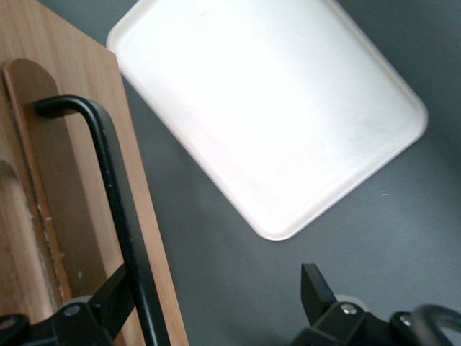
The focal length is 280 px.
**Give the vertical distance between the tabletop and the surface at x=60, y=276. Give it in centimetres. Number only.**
28.5

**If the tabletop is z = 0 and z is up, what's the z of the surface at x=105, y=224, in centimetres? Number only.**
24.0

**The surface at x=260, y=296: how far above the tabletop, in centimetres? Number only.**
0.0

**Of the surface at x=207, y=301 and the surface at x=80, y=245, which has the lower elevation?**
surface at x=207, y=301

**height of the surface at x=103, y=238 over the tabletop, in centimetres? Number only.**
24.6

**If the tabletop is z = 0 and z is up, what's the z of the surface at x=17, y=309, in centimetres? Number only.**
29.5

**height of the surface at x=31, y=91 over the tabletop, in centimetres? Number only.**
26.7

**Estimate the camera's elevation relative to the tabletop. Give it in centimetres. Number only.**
39.3

